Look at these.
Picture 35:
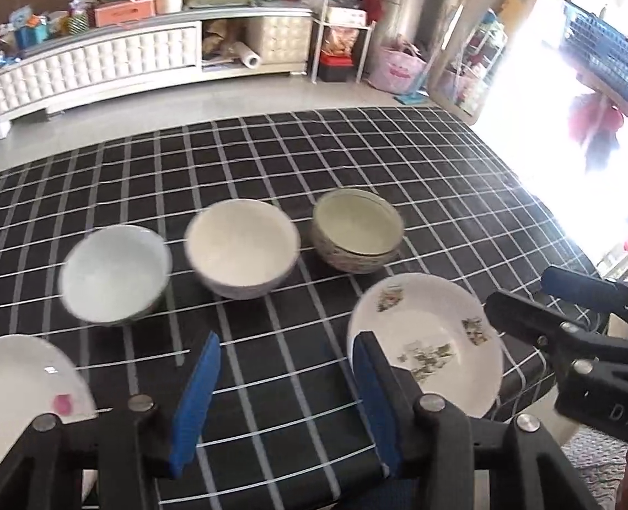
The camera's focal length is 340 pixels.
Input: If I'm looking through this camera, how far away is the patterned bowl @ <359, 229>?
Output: ~37.1 cm
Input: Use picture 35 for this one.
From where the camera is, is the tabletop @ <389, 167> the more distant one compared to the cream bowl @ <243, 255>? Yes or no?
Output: yes
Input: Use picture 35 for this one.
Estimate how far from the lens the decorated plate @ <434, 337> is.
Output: ~34.4 cm
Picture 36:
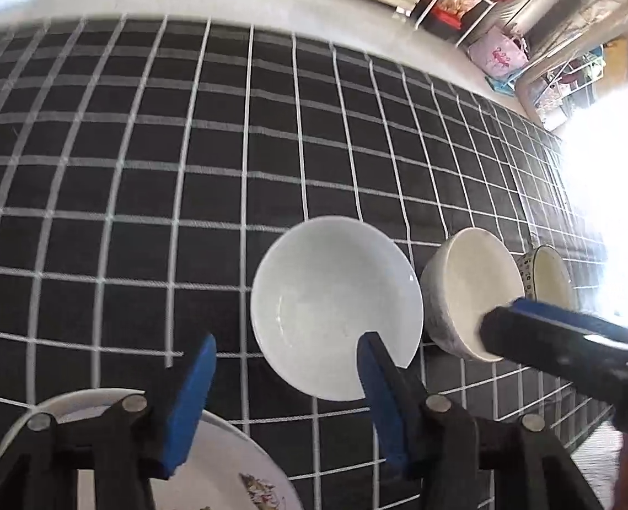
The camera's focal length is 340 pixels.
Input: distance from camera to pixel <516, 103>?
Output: ~156.9 cm
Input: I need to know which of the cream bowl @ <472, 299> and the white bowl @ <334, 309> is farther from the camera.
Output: the cream bowl
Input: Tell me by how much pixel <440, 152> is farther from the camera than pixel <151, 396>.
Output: ~28.9 cm
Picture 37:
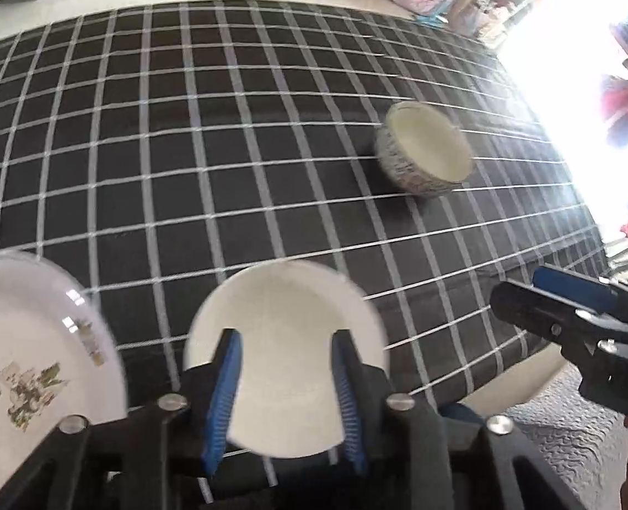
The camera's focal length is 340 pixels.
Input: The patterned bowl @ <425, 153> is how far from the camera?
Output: ~33.2 cm
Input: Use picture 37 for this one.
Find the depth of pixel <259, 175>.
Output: ~30.7 cm
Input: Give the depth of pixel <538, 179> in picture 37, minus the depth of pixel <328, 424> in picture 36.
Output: 25.9 cm
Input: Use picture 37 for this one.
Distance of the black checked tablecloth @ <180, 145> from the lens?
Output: ~29.1 cm
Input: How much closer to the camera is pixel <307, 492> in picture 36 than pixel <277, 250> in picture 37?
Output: 8.7 cm
